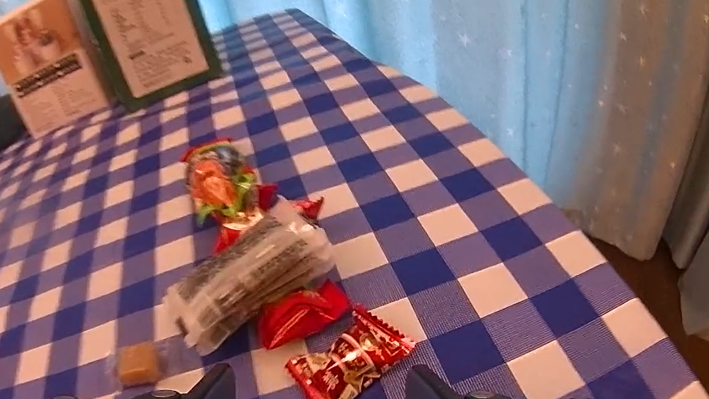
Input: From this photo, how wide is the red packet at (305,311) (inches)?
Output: 0.9
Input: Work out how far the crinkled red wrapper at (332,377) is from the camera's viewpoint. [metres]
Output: 0.199
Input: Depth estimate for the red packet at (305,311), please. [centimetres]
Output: 22.5
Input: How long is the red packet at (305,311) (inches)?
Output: 1.9
